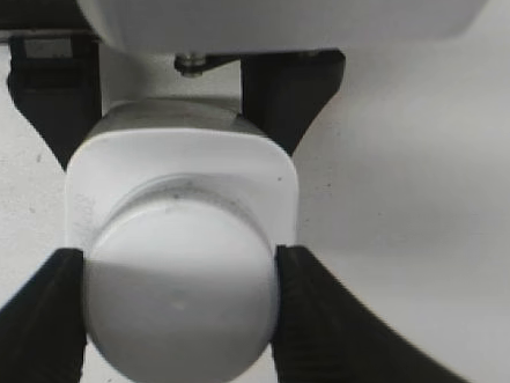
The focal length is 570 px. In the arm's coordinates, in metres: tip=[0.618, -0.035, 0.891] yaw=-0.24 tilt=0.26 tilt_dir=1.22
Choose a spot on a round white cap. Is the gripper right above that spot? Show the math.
Round white cap: pixel (180, 295)
Where the gripper would land: (181, 290)
Error right in the image ~ -0.001 m
Error up in the image ~ 0.005 m
Image right, in the arm's axes = (cos(yaw), sin(yaw)) = (cos(-0.24), sin(-0.24)) = (0.971, -0.238)
Image up, in the arm's axes = (-sin(yaw), cos(yaw)) = (0.238, 0.971)
Move = error right * image right + error up * image up = -0.001 * (0.971, -0.238) + 0.005 * (0.238, 0.971) = (0.000, 0.005) m
Goal = tip + move = (0.618, -0.035) + (0.000, 0.005) = (0.618, -0.030) m
Distance to move = sqrt(0.000**2 + 0.005**2) = 0.005 m
Lined up (within 0.02 m)? 0.005 < 0.02, so yes
